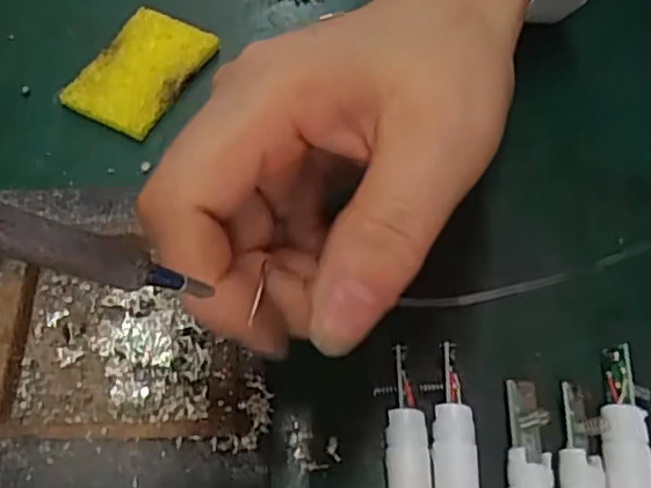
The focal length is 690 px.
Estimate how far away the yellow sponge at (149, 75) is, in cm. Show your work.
Opposite edges: (182, 21), (97, 122)
Physical span: about 5.3 cm
Span in pixels = sqrt((182 - 97)^2 + (122 - 21)^2) = 132 px
Distance from the camera = focal length * physical span / span in pixels = 690 * 5.3 / 132 = 27.7 cm
